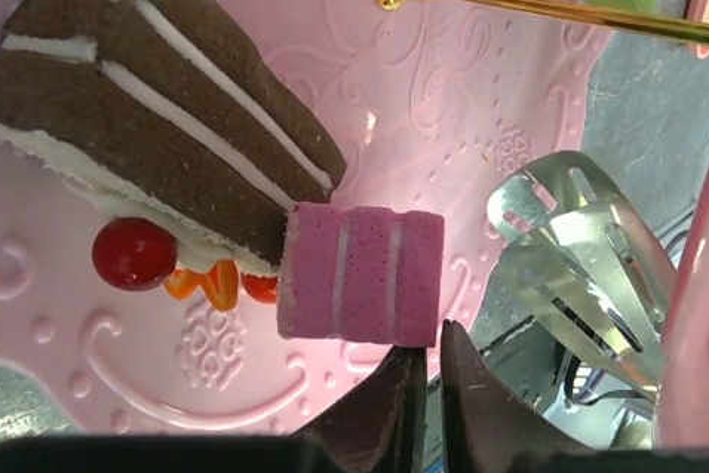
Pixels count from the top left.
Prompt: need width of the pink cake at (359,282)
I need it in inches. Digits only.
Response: 1.3

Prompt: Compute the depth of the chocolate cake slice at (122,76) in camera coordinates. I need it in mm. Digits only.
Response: 89

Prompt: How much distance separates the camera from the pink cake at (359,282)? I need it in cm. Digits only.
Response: 11.8

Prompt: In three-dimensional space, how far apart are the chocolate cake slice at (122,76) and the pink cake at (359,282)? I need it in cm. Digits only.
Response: 5.5

